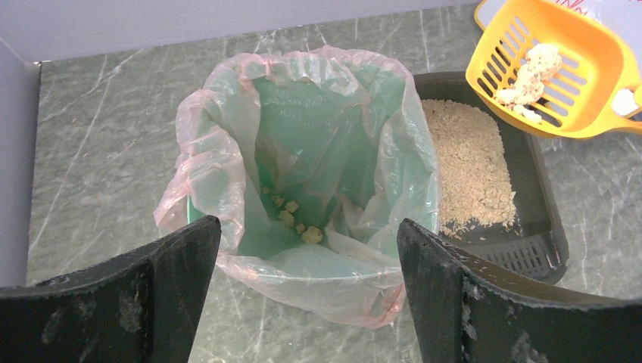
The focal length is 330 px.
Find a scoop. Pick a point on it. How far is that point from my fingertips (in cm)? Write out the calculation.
Where the fingertips would meet: pixel (306, 222), depth ≈ 14.9 cm
Scoop: pixel (598, 75), depth ≈ 25.5 cm
Ahead = object depth − fingertip depth = 25.5 − 14.9 = 10.6 cm
Right of the fingertips ≈ 22.6 cm
Down from the fingertips ≈ -10.3 cm
Straight-line distance = √(ahead² + right² + down²) = √(10.6² + 22.6² + (-10.3)²) = 27.0 cm
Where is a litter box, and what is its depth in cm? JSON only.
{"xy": [527, 247], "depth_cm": 46.2}
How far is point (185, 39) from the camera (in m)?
0.650
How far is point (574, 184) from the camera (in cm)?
58.4
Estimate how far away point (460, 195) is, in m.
0.553
